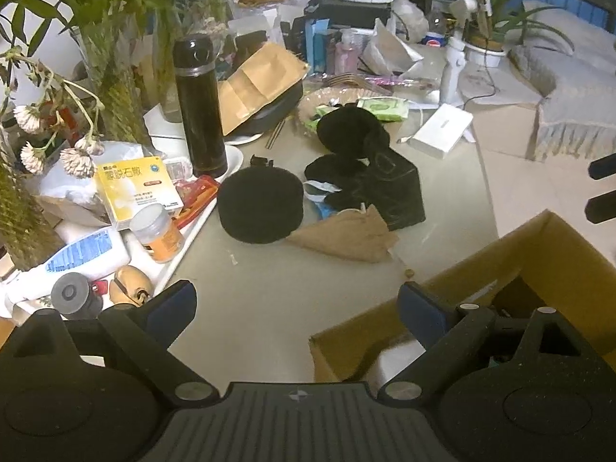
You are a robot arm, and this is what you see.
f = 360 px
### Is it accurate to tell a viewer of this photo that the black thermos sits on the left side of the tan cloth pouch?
yes

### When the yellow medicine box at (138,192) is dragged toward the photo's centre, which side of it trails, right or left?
left

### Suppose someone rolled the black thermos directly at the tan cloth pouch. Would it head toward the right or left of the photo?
right

